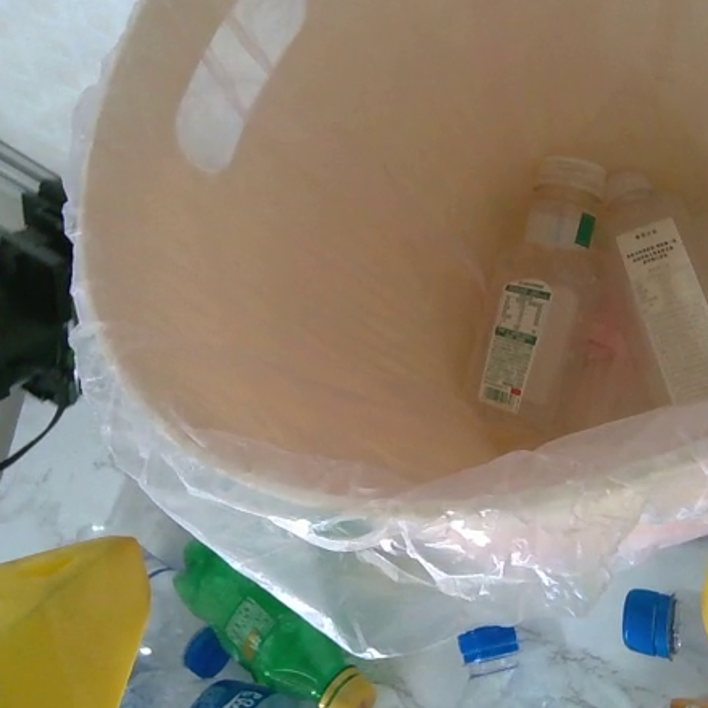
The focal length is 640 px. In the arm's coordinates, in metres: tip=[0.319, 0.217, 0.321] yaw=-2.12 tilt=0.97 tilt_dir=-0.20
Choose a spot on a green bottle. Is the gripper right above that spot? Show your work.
Green bottle: pixel (254, 631)
Where the gripper would land: (454, 579)
Offset right in the image ~ -0.245 m
Offset up in the image ~ -0.004 m
Image right, in the arm's axes = (cos(yaw), sin(yaw)) = (cos(-2.12), sin(-2.12)) = (-0.522, -0.853)
Image up, in the arm's axes = (-sin(yaw), cos(yaw)) = (0.853, -0.522)
Move = offset right * image right + offset up * image up = -0.245 * (-0.522, -0.853) + (-0.004) * (0.853, -0.522) = (0.124, 0.211) m
Goal = tip + move = (0.319, 0.217) + (0.124, 0.211) = (0.443, 0.428) m
Length of the move = sqrt(0.124**2 + 0.211**2) = 0.245 m
Lined up (within 0.02 m)? 0.245 >= 0.02, so no
